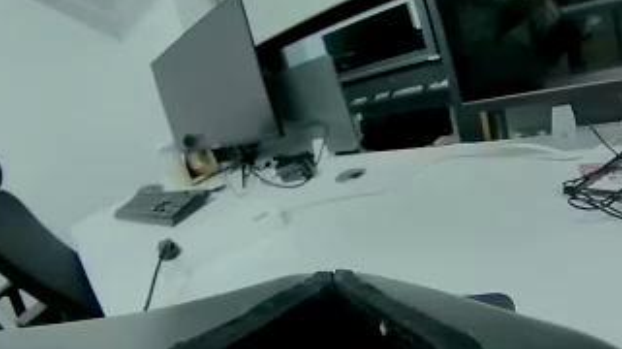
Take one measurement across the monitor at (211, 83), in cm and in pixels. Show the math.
Actual size ≈ 35.5 cm
Edge pixels: (194, 25), (230, 146)
Apparent size = √((230 − 194)² + (146 − 25)²) = 126 px
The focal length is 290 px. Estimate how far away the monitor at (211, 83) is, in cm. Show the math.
Depth = focal length × actual size / apparent size = 290 × 35.5 / 126 = 81.7 cm
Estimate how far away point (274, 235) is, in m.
0.446
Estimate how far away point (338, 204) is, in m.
0.486
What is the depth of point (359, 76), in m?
1.021
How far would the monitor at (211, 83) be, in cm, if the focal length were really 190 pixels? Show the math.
Depth = focal length × actual size / apparent size = 190 × 35.5 / 126 = 53.5 cm
